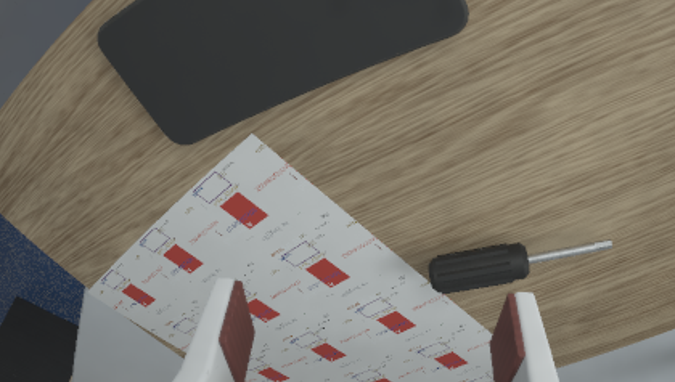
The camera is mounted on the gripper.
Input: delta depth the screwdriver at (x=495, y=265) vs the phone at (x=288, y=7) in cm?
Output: The depth gap between the phone at (x=288, y=7) and the farther screwdriver at (x=495, y=265) is 6.7 cm.
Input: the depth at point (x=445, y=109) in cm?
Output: Along the camera's viewing axis, point (x=445, y=109) is 21.7 cm out.
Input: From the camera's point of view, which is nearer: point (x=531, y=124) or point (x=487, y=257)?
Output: Between point (x=487, y=257) and point (x=531, y=124), the nearer to the camera turns out to be point (x=531, y=124).
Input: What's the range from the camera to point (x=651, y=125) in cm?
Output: The z-distance from the camera to point (x=651, y=125) is 20.6 cm.
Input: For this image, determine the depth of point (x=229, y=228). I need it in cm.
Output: The distance between the lens and point (x=229, y=228) is 28.0 cm.
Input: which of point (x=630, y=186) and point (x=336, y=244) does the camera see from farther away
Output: Of point (x=630, y=186) and point (x=336, y=244), the one with the larger depth is point (x=336, y=244).
